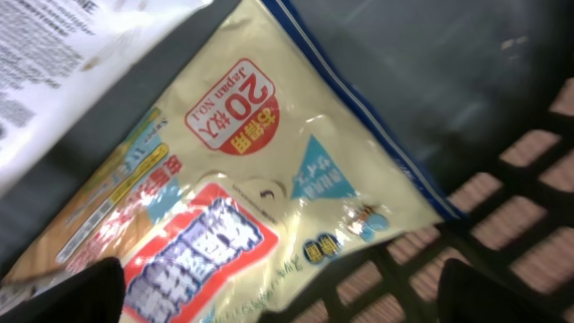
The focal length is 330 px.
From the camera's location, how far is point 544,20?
154 mm

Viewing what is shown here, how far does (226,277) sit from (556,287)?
0.135 metres

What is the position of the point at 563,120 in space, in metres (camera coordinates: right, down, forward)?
(0.123, -0.018, 0.148)

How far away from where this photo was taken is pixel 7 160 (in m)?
0.129

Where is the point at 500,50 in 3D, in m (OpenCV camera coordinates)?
(0.105, -0.055, 0.163)

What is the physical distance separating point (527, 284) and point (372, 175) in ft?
0.250

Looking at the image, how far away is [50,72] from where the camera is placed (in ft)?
0.394

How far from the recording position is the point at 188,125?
15.7 centimetres

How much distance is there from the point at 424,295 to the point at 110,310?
0.125 m

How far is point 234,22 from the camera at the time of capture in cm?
15.0

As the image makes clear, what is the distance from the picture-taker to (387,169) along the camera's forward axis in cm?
17.1

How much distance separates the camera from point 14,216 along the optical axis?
165 millimetres

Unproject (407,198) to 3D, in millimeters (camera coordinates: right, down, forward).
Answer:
(62, 19, 171)

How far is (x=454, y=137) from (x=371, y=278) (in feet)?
0.284

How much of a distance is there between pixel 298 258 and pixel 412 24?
5.05 inches

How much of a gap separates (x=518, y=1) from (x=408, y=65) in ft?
0.180

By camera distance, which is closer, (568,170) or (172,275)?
(568,170)

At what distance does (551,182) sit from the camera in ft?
0.454

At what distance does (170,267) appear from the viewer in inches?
6.25

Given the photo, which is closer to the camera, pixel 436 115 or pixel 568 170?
pixel 568 170
